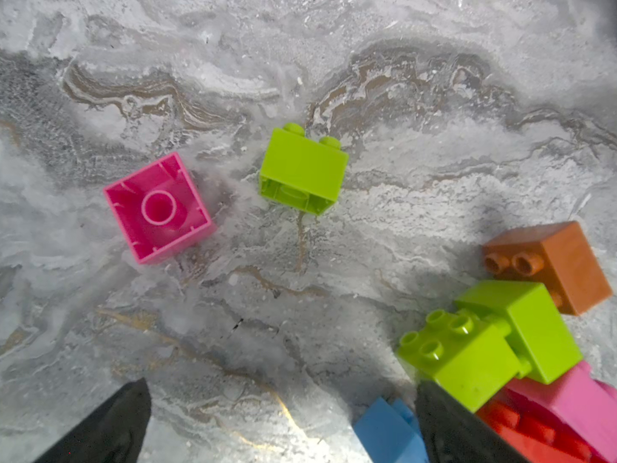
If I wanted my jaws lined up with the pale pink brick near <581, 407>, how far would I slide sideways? right 11.6 cm
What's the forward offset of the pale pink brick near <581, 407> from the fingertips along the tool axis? 0.8 cm
